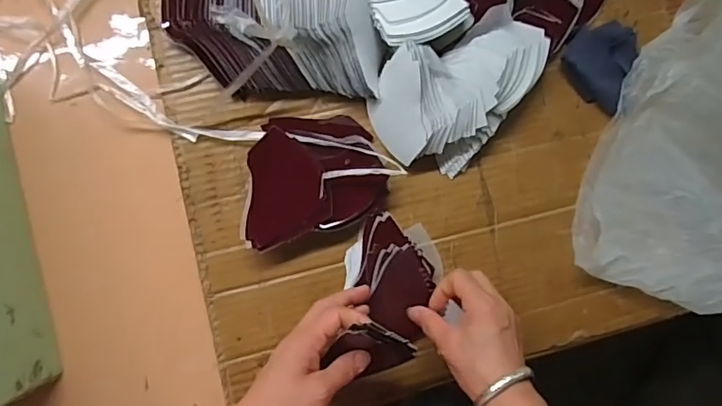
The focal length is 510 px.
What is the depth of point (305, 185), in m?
0.454
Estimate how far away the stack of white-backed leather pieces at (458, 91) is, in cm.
49.3
